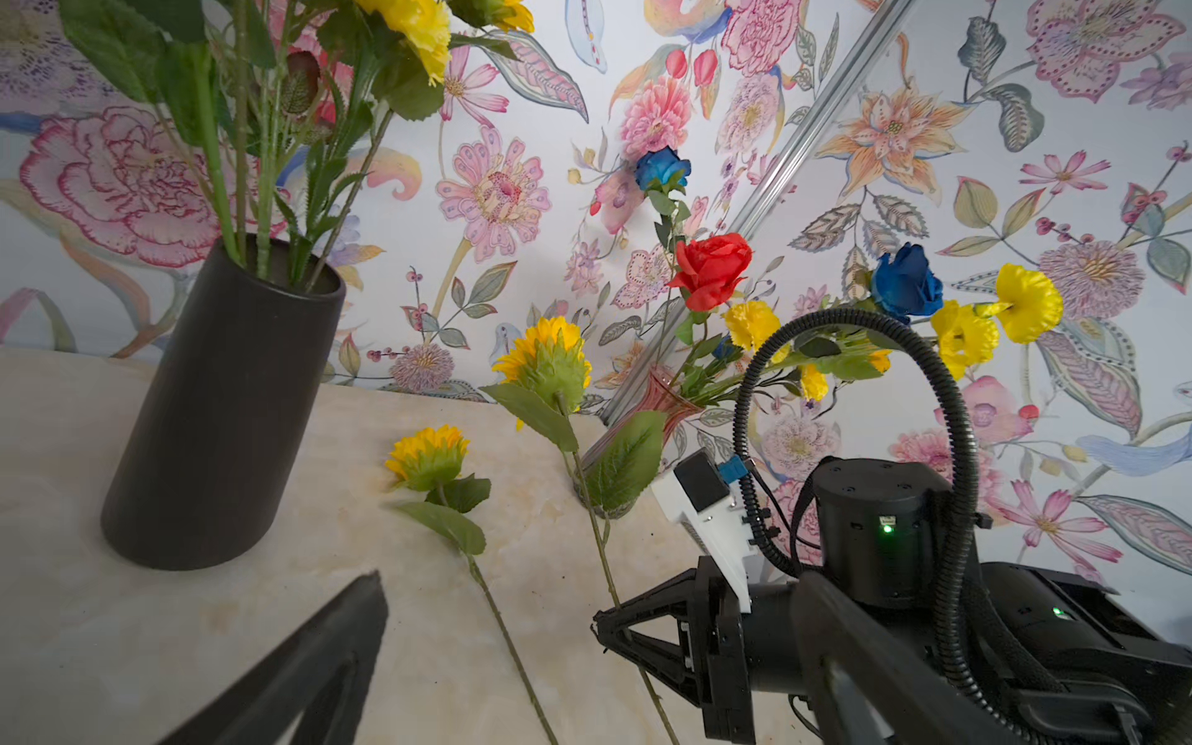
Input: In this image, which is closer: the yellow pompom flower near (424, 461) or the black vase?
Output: the black vase
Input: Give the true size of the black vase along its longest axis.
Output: roughly 20.8 cm
